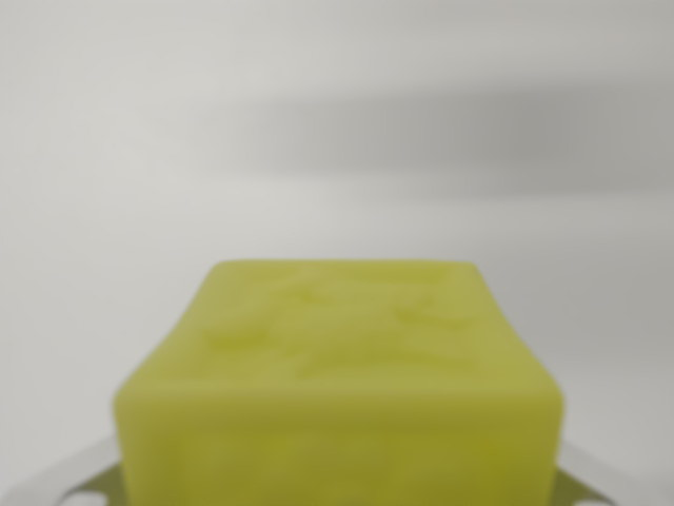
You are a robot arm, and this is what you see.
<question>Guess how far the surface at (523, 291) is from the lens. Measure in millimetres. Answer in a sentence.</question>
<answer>The distance between the lens and the surface at (523, 291) is 370 mm.</answer>
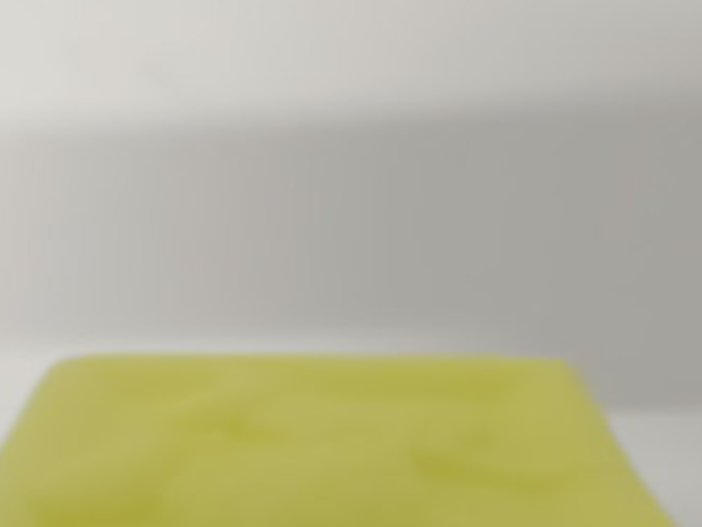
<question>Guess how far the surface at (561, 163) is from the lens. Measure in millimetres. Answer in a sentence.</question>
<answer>The distance between the lens and the surface at (561, 163) is 212 mm.</answer>
